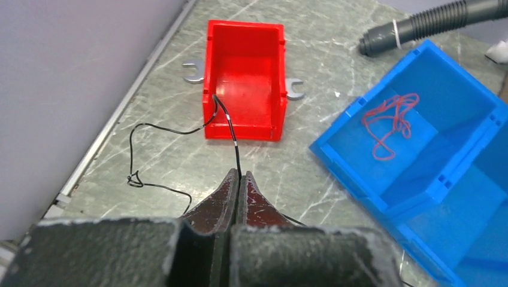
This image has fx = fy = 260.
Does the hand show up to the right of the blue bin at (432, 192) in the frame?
no

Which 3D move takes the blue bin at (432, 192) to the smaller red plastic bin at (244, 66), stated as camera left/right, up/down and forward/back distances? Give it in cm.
24.1 cm left; 20.5 cm up; 15.4 cm forward

